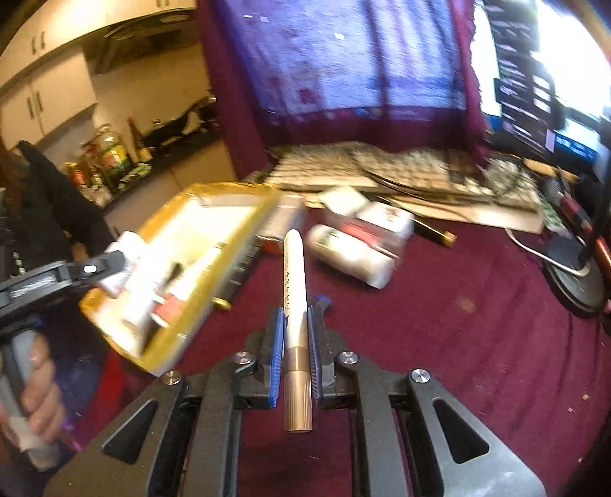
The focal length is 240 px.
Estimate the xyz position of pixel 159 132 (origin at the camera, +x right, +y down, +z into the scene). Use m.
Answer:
(-0.682, -0.601, 0.941)

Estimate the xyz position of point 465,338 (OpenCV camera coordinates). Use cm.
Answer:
(12.8, 6.5, 13.3)

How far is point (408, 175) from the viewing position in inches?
10.86

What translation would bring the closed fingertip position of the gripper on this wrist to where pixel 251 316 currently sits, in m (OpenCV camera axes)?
(-0.041, 0.023, 0.079)

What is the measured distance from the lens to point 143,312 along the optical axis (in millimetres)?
213

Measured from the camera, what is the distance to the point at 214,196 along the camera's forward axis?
15.02 inches

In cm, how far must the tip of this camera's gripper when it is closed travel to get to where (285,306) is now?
1.0

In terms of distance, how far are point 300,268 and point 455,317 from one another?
5.14 inches

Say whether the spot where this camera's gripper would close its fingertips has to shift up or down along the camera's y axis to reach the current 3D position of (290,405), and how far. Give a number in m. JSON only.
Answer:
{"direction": "down", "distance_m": 0.029}

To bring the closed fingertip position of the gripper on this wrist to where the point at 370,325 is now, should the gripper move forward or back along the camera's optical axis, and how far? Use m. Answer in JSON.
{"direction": "forward", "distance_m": 0.041}

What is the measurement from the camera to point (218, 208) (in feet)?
1.273

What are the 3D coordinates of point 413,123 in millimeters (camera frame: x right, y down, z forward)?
(166, -179, 263)

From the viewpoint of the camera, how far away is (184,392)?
6.2 centimetres

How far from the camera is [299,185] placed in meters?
0.338

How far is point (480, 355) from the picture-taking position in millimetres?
118

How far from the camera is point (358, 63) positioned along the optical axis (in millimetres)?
241

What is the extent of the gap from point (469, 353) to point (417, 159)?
271 mm

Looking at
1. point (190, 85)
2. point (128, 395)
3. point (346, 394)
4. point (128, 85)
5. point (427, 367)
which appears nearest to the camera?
point (346, 394)

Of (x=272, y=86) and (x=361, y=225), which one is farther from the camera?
(x=272, y=86)

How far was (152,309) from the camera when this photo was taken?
8.92 inches

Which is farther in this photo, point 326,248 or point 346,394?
point 326,248

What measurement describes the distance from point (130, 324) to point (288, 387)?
8.09 inches

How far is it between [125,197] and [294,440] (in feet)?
3.166

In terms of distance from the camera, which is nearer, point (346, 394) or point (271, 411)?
point (346, 394)

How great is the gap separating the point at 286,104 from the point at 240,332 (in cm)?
34.7

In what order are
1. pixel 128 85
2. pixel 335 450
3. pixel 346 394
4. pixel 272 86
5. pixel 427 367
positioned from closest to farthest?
pixel 346 394, pixel 335 450, pixel 427 367, pixel 272 86, pixel 128 85

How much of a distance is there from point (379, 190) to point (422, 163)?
0.086 meters
